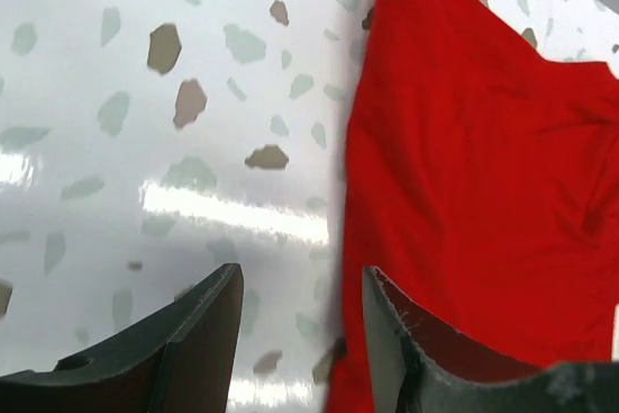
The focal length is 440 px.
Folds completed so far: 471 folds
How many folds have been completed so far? So far, 471 folds have been completed.
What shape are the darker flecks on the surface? Irregular, angular chips
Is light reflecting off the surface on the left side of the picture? Yes, in bright streaks
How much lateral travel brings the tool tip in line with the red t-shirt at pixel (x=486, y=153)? I'd say 10.0 cm right.
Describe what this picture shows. A dark two-fingered gripper is over a pale, speckled, glossy surface with a piece of red fabric lying on it.
